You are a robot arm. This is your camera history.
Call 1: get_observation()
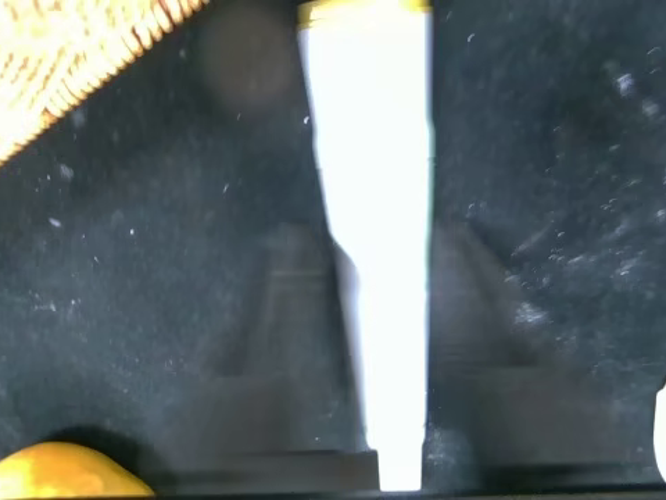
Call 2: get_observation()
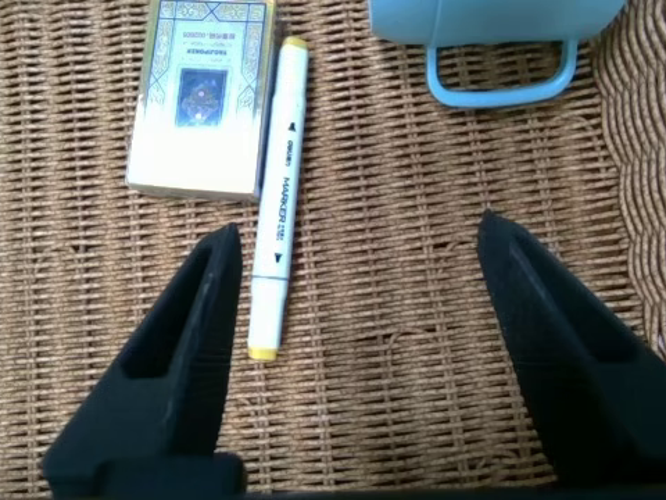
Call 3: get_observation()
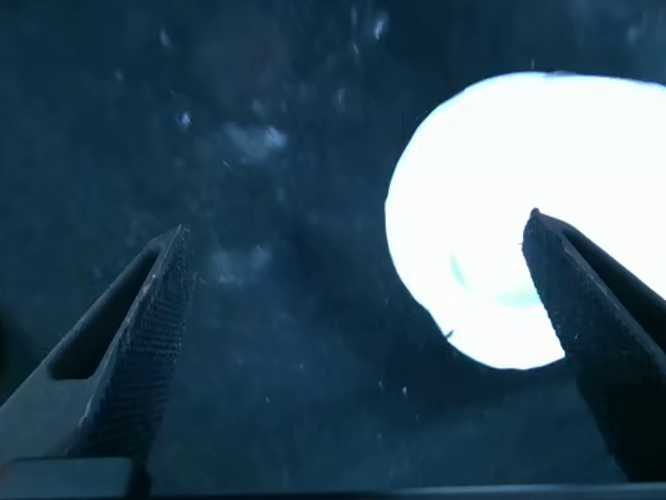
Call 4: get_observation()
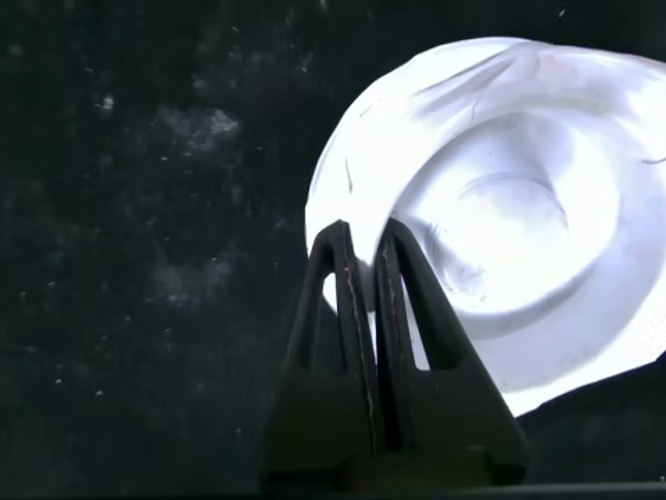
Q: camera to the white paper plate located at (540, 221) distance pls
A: 0.126 m.
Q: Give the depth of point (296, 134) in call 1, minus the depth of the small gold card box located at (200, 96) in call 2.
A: -0.089 m.
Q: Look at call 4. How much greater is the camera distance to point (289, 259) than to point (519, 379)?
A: 0.022 m.
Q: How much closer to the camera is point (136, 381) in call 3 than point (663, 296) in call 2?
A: 0.111 m.
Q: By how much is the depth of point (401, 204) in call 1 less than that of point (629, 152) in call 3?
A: 0.033 m.
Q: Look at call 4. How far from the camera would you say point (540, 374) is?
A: 0.127 m.
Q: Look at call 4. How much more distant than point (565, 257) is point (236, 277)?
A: 0.022 m.
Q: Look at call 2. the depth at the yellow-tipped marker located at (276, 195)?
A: 0.208 m.
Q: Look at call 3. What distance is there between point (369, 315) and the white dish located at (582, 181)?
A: 0.095 m.
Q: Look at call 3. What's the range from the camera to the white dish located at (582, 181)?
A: 0.153 m.
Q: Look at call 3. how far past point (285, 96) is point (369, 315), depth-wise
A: 0.027 m.
